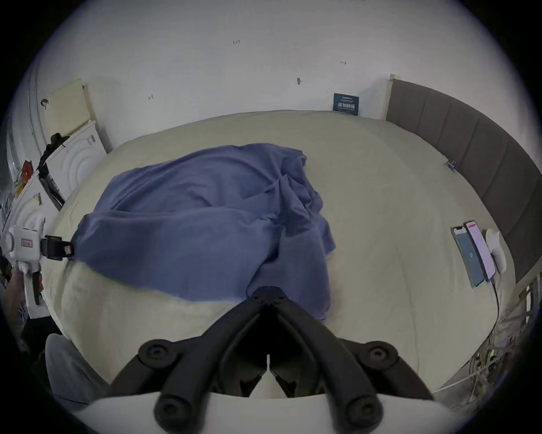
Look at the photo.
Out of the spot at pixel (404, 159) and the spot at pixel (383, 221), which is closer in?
The spot at pixel (383, 221)

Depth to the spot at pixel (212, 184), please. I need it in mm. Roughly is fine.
277 mm

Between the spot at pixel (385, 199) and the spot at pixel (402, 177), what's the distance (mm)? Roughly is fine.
127 mm

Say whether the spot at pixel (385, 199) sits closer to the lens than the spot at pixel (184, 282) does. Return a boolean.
False

